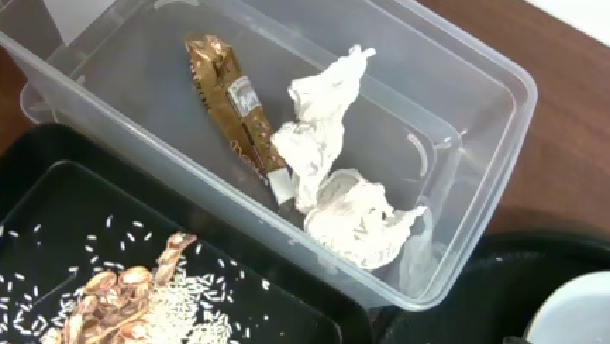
Prompt: From this vantage point, how far off is the spot at pixel [469, 155] in centimeters?
Response: 36.8

Prompt: From this vantage point, how far off is the spot at pixel [351, 267] in centimeters?
Response: 24.8

Prompt: From this vantage point, how far off is the spot at pixel [483, 220] in centimeters?
Response: 26.3

Prompt: From this vantage point, how far off is the spot at pixel [234, 277] in centimeters?
Response: 32.3

